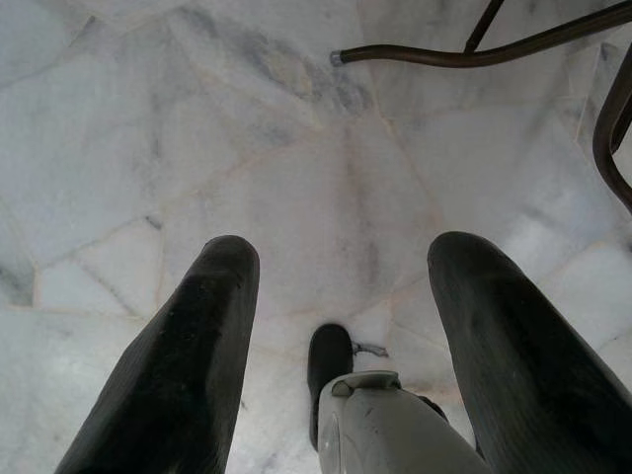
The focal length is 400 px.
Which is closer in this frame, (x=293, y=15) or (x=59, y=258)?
(x=59, y=258)

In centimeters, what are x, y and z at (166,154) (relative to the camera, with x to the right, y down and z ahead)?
(-26.3, -13.8, 69.2)

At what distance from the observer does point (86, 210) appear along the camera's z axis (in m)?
0.67

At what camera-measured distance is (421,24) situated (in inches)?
29.64

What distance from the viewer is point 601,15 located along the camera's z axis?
1.487ft

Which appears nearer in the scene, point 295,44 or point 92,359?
point 92,359

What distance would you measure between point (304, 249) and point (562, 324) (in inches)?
23.87

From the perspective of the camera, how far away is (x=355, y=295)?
0.67 metres

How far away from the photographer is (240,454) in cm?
62.9

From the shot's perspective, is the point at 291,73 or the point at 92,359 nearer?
the point at 92,359

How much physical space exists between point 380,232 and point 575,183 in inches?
14.69

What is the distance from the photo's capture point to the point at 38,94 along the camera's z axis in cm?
70.1

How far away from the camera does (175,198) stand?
2.234 ft

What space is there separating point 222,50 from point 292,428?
657 millimetres

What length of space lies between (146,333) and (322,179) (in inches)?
24.77

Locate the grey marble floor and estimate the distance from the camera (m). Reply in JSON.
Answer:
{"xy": [295, 168], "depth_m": 0.697}

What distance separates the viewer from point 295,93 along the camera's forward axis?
0.72 meters

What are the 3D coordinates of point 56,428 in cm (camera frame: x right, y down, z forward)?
(-41.4, 30.4, 63.2)
